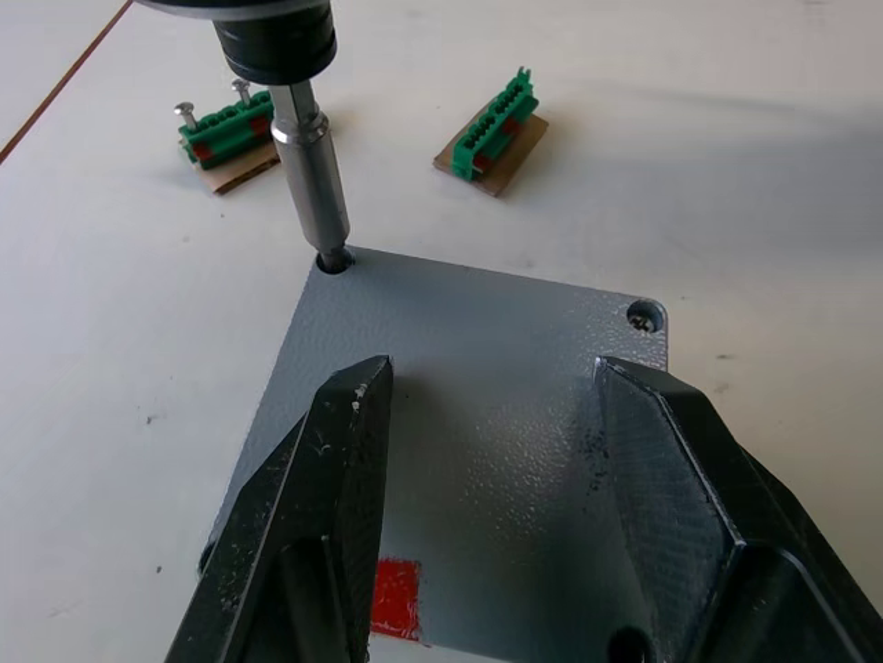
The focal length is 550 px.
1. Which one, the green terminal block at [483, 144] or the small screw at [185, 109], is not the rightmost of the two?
the small screw
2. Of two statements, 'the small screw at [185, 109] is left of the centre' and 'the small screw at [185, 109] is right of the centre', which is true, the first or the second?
the first
